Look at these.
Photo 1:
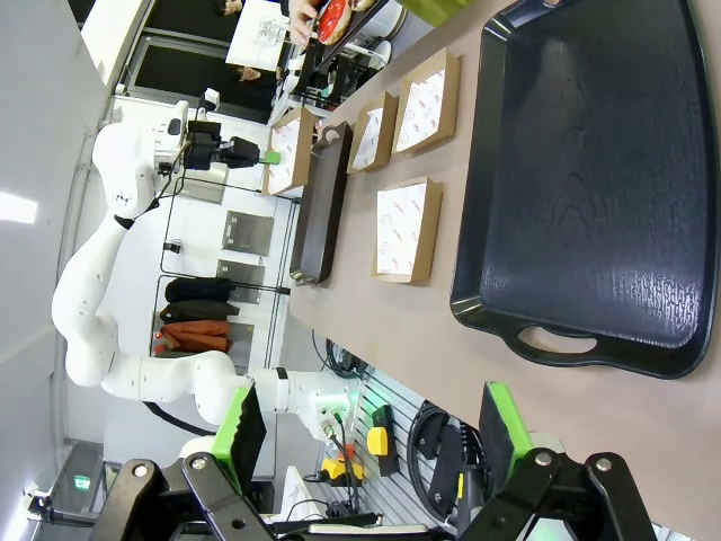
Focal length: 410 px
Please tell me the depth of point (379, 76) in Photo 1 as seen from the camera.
It's roughly 82.5 cm from the lens.
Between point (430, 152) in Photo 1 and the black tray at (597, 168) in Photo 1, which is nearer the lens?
Pretty sure it's the black tray at (597, 168) in Photo 1.
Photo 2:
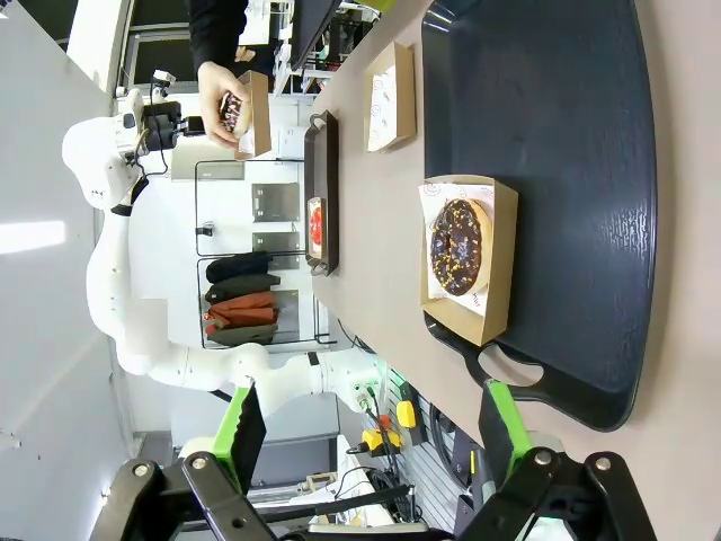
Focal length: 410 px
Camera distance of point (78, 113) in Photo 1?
Estimated at 259.9 cm.
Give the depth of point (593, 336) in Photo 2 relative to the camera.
Point (593, 336) in Photo 2 sits about 26.1 cm away.
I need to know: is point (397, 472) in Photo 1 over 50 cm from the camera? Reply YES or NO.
YES.
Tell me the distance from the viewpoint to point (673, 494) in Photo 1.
It's about 20.0 cm away.
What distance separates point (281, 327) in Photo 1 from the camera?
432.2 cm or so.
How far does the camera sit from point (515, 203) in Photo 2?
About 32.7 cm.
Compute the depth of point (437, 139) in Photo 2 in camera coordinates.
The depth is 43.0 cm.
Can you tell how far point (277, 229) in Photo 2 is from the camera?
Roughly 415.0 cm.
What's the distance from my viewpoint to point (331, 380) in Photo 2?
Its depth is about 107.9 cm.
